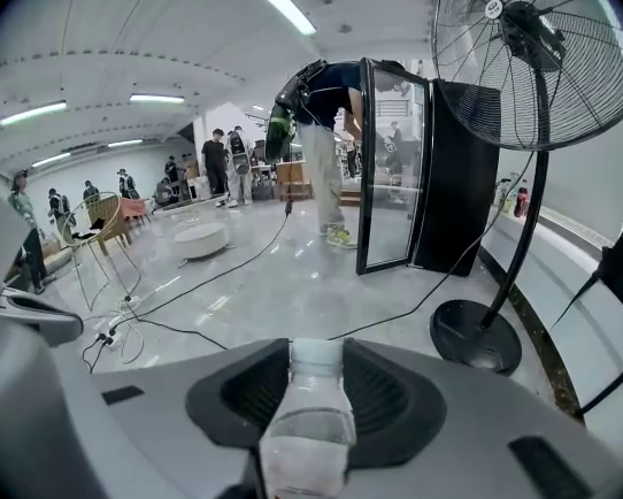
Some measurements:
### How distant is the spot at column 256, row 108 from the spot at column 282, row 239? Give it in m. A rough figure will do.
Approx. 5.4 metres

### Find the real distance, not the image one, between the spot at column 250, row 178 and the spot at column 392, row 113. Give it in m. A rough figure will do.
Approx. 3.9 metres

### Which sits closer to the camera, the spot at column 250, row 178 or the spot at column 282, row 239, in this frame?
The spot at column 282, row 239

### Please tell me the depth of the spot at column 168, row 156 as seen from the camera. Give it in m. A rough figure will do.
Approx. 4.2 metres

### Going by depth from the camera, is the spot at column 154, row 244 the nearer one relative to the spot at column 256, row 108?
Yep

